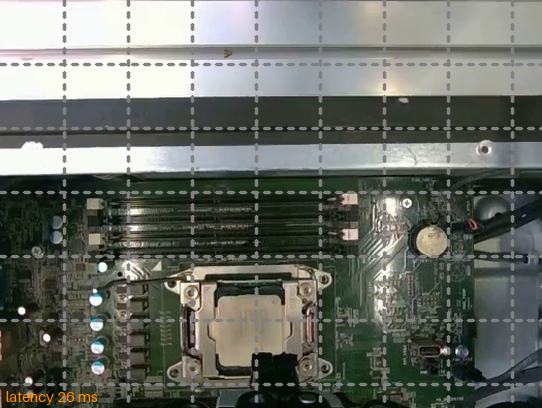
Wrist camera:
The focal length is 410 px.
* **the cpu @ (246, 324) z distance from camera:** 24 cm
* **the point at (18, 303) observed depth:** 24 cm
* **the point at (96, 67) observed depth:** 27 cm
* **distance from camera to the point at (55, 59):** 27 cm
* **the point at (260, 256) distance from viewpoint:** 25 cm
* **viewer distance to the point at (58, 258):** 24 cm
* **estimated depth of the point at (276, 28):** 28 cm
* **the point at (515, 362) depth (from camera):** 28 cm
